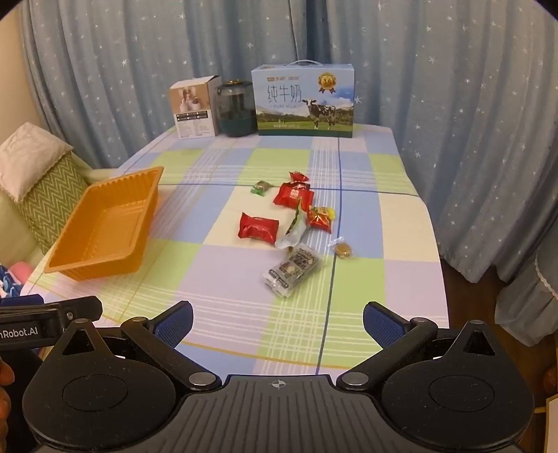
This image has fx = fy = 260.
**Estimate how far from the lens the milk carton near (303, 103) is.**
Depth: 638 mm.

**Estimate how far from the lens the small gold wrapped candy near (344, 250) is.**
Depth: 385 mm.

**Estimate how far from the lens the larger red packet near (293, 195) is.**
Depth: 467 mm.

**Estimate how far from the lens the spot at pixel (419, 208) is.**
Depth: 454 mm.

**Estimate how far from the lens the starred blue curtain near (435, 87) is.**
Depth: 645 mm.

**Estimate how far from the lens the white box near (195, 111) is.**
Depth: 701 mm.

